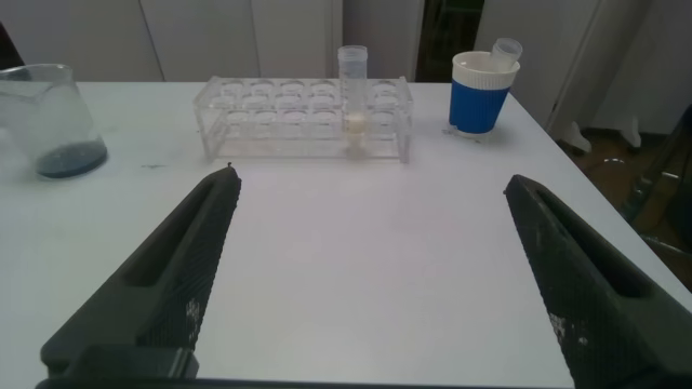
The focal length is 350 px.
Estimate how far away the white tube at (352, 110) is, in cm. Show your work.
Physical size ≈ 12.3 cm
Endpoints: (352, 45), (352, 158)
Size in the image = 158 − 45 = 113 px
Distance = focal length × physical size / size in the image = 350 × 12.3 / 113 = 38.1 cm
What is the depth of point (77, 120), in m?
0.371
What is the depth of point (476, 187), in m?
0.377
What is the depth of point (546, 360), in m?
0.234
